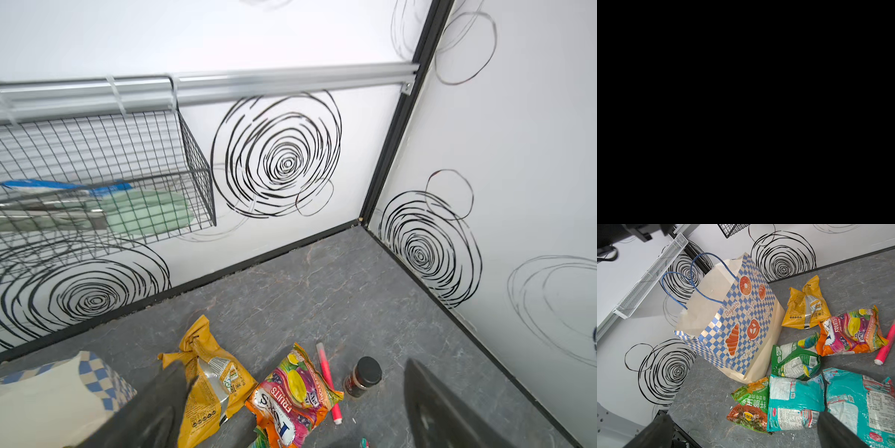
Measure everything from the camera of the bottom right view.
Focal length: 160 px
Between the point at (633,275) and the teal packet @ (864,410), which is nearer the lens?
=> teal packet @ (864,410)
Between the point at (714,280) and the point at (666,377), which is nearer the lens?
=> point at (714,280)
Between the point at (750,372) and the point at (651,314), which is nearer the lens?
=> point at (750,372)
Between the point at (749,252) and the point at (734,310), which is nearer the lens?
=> point at (734,310)
